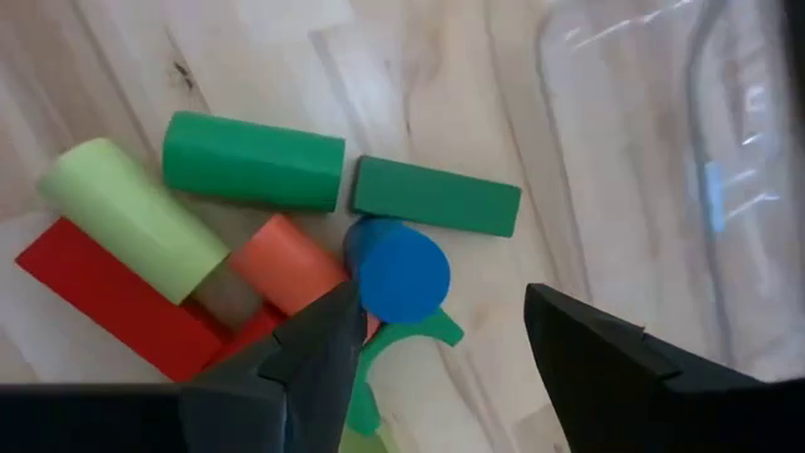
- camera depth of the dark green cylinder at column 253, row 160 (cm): 14
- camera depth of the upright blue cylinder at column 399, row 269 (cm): 13
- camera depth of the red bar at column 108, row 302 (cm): 15
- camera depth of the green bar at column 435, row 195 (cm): 18
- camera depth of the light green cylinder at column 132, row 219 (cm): 14
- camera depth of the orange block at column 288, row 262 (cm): 15
